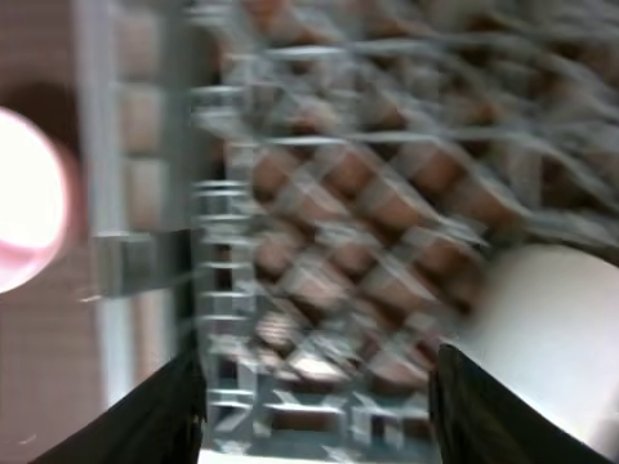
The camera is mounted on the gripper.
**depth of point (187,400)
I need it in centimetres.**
8.3 centimetres.

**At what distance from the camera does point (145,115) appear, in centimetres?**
22.3 centimetres.

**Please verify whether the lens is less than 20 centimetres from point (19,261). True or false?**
False.

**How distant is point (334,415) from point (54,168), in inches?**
9.6 inches.

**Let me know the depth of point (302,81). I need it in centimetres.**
26.4 centimetres.

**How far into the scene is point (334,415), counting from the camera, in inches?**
11.3 inches.

